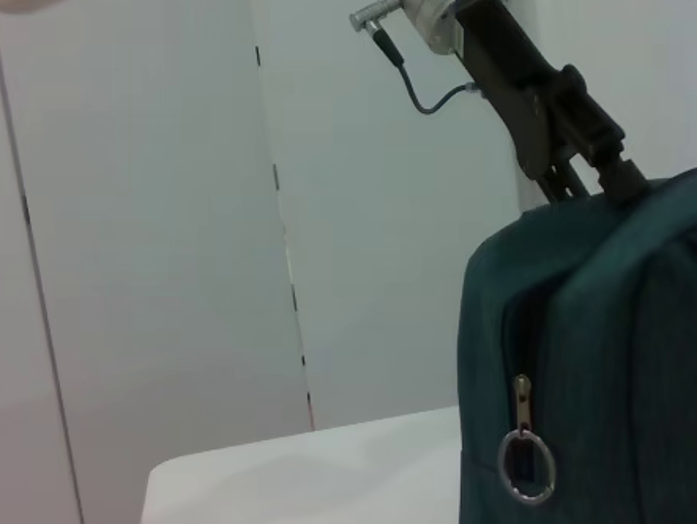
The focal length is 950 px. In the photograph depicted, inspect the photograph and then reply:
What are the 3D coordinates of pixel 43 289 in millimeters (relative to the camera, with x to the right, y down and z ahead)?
(-499, 44, 1605)

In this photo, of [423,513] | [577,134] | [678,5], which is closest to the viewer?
[577,134]

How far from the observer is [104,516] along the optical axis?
1670 mm

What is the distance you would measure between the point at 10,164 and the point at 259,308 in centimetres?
46.2

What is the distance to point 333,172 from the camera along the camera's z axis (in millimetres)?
1554

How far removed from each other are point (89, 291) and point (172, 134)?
293 millimetres

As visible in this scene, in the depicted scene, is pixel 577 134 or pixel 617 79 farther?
pixel 617 79

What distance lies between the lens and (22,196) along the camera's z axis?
1.583 metres

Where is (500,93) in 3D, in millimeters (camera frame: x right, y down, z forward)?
(81, -90, 503)

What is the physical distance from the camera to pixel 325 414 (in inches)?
65.57

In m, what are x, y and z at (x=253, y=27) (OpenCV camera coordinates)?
(-0.154, -0.378, 1.538)

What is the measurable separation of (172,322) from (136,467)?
0.256m

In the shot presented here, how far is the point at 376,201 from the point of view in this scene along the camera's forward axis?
5.063ft

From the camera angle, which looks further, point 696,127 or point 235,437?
point 235,437

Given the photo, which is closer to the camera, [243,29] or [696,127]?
[696,127]

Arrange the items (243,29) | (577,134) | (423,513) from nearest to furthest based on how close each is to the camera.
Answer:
(577,134)
(423,513)
(243,29)

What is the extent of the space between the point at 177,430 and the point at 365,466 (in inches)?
39.39

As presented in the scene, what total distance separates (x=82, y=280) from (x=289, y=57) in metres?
0.502

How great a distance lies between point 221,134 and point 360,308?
1.210ft

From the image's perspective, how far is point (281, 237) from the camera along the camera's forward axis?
161.6cm

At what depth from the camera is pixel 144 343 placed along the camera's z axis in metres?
1.629

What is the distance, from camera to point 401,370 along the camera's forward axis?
160.2cm

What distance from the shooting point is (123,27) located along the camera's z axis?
154.8 cm
